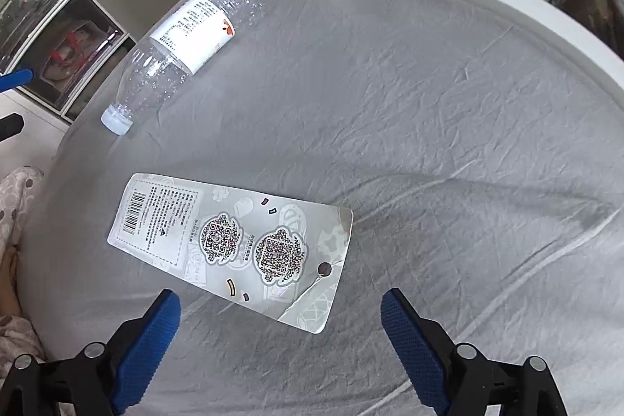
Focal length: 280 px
Across, is the thin card wrapper at x=271, y=255 bigger than 1 inch? Answer yes or no. yes
Estimate the camera's range to the thin card wrapper at x=271, y=255. No need to be exact. The thin card wrapper at x=271, y=255 appears at a camera distance of 6 inches.
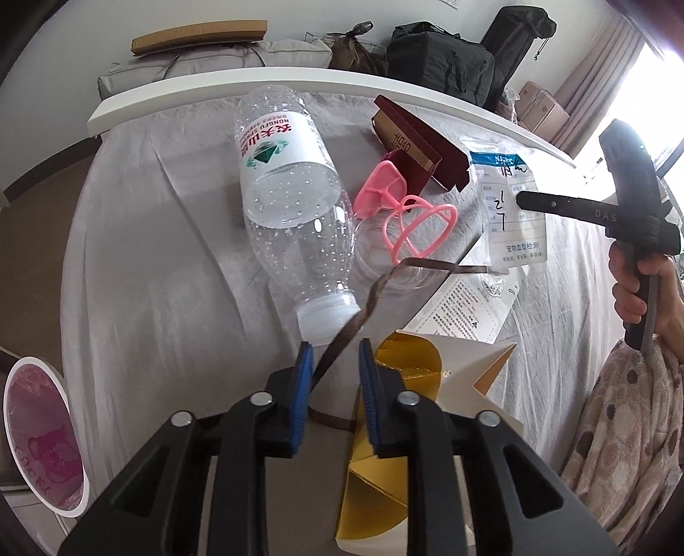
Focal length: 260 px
Estimate the camera's range to the grey sheet at x=174, y=319. No need to be exact. The grey sheet at x=174, y=319 appears at a camera distance of 5 inches.
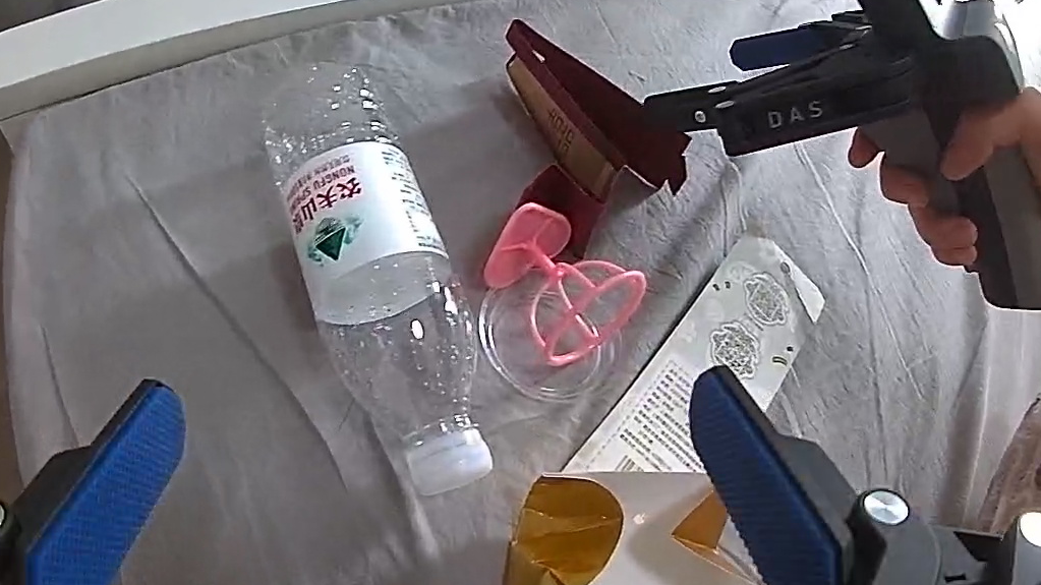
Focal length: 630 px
Estimate the camera's range to the plastic bottle at x=395, y=317. No need to be exact. The plastic bottle at x=395, y=317 appears at a camera distance of 9 inches.
